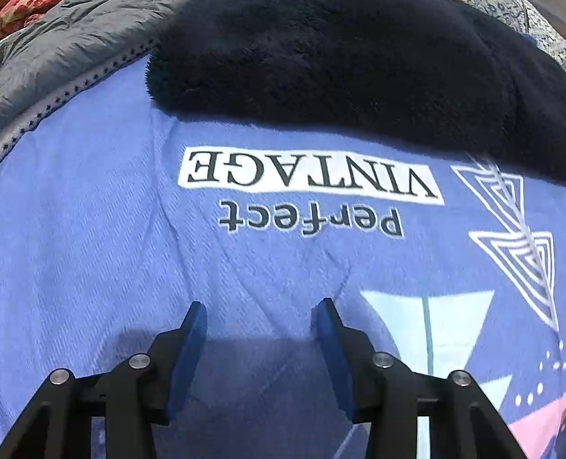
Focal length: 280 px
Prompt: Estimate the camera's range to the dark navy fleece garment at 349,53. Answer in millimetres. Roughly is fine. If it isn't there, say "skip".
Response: 175 mm

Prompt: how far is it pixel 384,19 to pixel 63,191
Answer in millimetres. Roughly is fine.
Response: 282 mm

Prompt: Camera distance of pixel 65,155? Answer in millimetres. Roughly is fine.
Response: 188 mm

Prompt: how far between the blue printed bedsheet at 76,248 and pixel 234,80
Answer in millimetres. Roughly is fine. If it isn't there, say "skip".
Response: 158 mm

